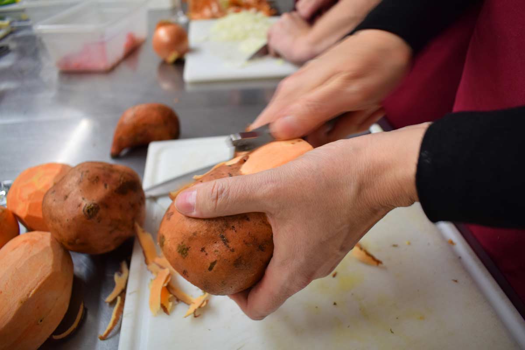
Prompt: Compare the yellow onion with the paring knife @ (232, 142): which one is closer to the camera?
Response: paring knife

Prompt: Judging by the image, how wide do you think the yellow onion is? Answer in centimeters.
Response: 7.2

